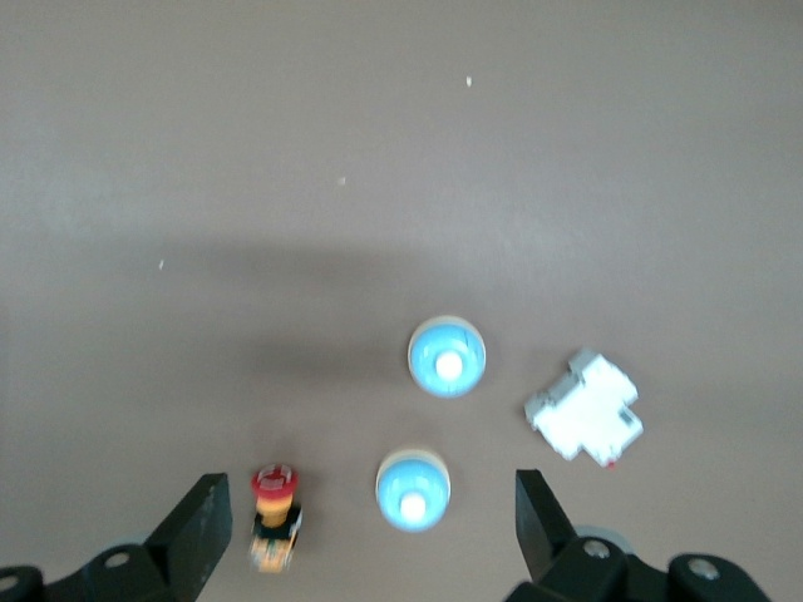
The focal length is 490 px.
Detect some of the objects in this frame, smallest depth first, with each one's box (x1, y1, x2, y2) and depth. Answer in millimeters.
- blue push button: [408, 316, 486, 398], 374 mm
- white circuit breaker: [524, 349, 644, 467], 376 mm
- blue push button: [376, 450, 450, 532], 387 mm

